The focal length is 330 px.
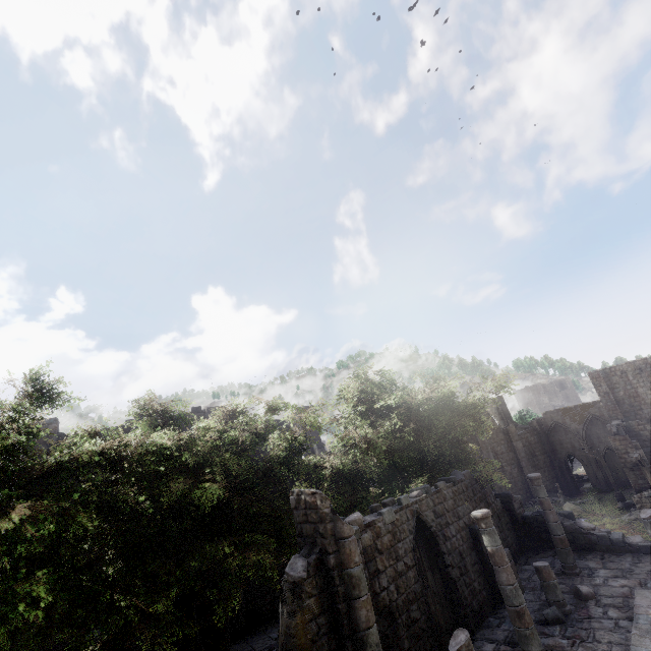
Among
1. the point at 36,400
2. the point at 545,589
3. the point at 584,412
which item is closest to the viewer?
the point at 36,400

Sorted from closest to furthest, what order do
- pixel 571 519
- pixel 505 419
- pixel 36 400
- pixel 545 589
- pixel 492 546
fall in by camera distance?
1. pixel 36 400
2. pixel 492 546
3. pixel 545 589
4. pixel 571 519
5. pixel 505 419

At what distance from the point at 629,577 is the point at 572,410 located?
34295 mm

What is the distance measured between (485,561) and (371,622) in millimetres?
8170

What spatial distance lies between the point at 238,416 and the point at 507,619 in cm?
1395

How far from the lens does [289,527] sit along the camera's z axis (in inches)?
565

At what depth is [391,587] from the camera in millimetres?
9906

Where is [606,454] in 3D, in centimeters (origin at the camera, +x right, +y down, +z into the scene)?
(3370, 1542, 3900)

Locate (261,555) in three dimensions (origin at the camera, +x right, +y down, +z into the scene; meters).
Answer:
(-2.00, 7.24, 10.23)

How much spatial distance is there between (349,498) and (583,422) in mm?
39828

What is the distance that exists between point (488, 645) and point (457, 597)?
1.40 meters

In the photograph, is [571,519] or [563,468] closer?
[571,519]

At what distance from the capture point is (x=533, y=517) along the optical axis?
17469 mm

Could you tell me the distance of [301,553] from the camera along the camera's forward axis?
8.89m

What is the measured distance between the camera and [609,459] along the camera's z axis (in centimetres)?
3875

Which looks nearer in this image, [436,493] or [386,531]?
[386,531]

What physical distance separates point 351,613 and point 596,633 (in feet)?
27.5

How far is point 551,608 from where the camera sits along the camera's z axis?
11.4m

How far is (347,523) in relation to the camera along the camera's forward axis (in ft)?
29.4

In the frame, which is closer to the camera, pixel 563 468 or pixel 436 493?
pixel 436 493

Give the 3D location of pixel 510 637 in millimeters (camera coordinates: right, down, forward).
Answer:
(6177, 10431, 10891)

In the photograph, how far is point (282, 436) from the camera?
42.7 feet

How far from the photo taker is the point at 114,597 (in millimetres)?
10203
